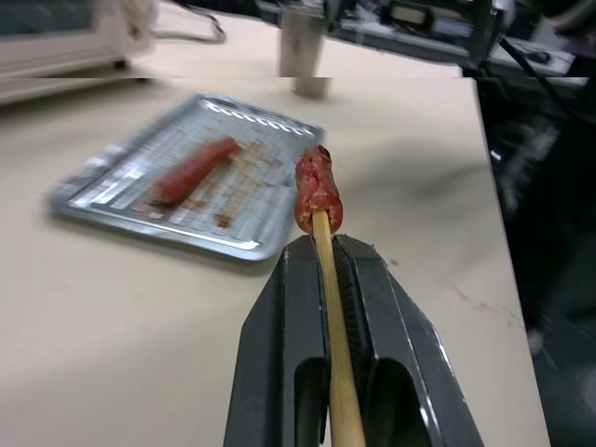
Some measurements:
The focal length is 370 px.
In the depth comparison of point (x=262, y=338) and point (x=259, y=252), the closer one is point (x=262, y=338).
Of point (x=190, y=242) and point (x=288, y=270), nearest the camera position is point (x=288, y=270).
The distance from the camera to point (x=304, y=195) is 13 cm.
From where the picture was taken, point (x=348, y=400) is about 6 cm away.
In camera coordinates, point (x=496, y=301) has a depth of 20 cm.
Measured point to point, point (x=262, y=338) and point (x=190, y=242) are 14 cm apart.
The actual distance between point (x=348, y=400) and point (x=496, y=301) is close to 18 cm.
